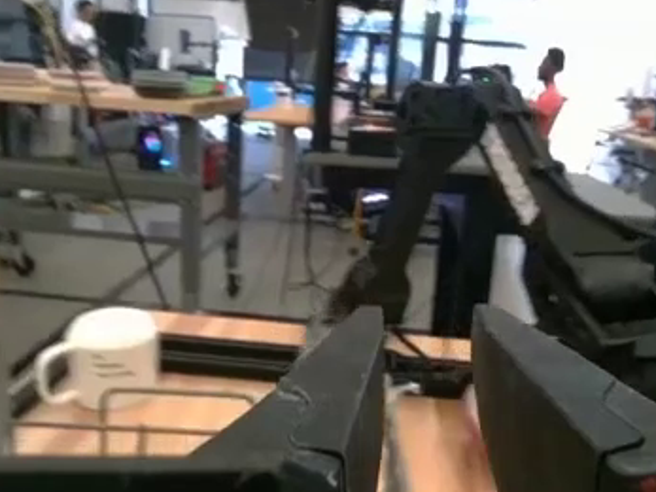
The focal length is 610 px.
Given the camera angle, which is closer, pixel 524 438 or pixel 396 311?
pixel 524 438

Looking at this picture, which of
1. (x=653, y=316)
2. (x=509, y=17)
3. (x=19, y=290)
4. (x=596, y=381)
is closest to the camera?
(x=596, y=381)

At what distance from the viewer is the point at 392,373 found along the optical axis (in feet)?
2.628

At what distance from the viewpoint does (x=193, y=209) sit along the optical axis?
8.202 feet

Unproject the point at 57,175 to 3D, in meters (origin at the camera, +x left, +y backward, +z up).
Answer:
(1.051, -2.464, 0.279)

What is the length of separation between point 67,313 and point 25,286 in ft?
1.404

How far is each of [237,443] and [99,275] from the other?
346.7 centimetres

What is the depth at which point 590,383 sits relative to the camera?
75 mm

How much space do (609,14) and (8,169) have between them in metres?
4.527

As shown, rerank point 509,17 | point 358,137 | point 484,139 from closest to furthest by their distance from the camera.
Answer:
point 484,139, point 358,137, point 509,17

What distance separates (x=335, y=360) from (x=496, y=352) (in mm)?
23

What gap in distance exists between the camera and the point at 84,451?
632 mm

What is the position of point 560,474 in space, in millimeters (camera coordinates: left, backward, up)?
(-26, -67, -25)

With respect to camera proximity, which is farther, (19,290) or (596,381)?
(19,290)

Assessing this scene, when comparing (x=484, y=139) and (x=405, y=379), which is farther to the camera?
(x=405, y=379)

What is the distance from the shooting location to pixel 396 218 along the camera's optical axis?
654 millimetres

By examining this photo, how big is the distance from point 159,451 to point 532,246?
436 millimetres

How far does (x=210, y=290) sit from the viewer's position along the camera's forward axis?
3273 mm

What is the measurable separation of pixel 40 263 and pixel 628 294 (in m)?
3.516

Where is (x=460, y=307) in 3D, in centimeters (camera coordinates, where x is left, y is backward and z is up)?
(-29.3, -133.2, -13.4)

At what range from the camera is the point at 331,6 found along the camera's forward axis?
1314 mm

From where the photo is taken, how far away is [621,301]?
1.239 ft

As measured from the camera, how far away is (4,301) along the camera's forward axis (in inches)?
115.70
